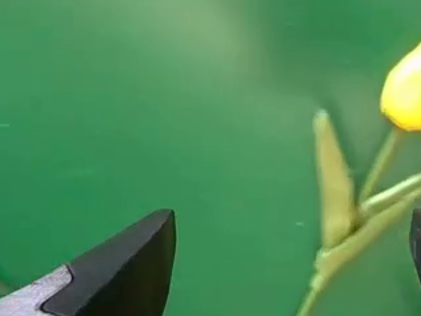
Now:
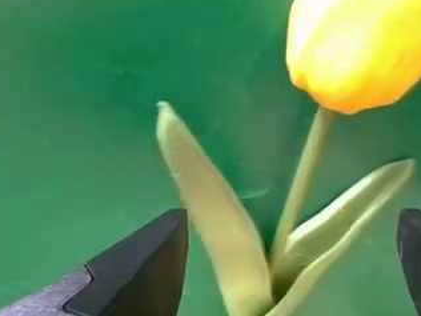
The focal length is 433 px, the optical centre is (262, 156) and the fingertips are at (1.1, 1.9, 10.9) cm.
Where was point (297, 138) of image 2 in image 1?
[381, 142]
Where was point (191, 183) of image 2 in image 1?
[326, 152]
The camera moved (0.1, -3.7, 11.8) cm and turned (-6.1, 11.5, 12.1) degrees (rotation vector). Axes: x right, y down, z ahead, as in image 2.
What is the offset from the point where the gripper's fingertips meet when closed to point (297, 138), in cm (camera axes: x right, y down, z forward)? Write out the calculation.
Same point in image 1: (381, 142)
Lens distortion: small
With the camera's turn undone = (381, 142) rotated by (6.1, -11.5, -12.1) degrees = (282, 82)
Shift in y = 82 - 138 = -56 px
Pixels from centre = 82 - 156 = -74 px
Depth = (focal length × move down - pixels from centre × move ahead) / shift = (433 × (-3.7) - (-74) × 11.8) / (-56) = (-1602.1 - (-873.2)) / (-56) = -728.9 / (-56) = 13.0 cm
Right of the camera = (x - centre x) × depth / focal length = (297 - 262) × 13.0 / 433 = 1.1 cm
Down from the camera = (y - centre y) × depth / focal length = (138 - 156) × 13.0 / 433 = -0.5 cm
Offset = (right, down, depth) - fingertips = (1.1, -0.5, 13.0) - (1.1, 1.9, 10.9) = (0.0, -2.4, 2.1) cm
Between the fingers? no
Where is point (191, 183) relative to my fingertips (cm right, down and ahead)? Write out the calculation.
Same point in image 1: (326, 152)
Lens distortion: small
With the camera's turn undone = (326, 152) rotated by (6.1, -11.5, -12.1) degrees = (232, 102)
Shift in y = 102 - 183 = -81 px
Pixels from centre = 102 - 156 = -54 px
Depth = (focal length × move down - pixels from centre × move ahead) / shift = (433 × (-3.7) - (-54) × 11.8) / (-81) = (-1602.1 - (-637.2)) / (-81) = -964.9 / (-81) = 11.9 cm
Right of the camera = (x - centre x) × depth / focal length = (191 - 262) × 11.9 / 433 = -2.0 cm
Down from the camera = (y - centre y) × depth / focal length = (183 - 156) × 11.9 / 433 = 0.7 cm
Offset = (right, down, depth) - fingertips = (-2.0, 0.7, 11.9) - (1.1, 1.9, 10.9) = (-3.1, -1.2, 1.0) cm
Between the fingers? maybe
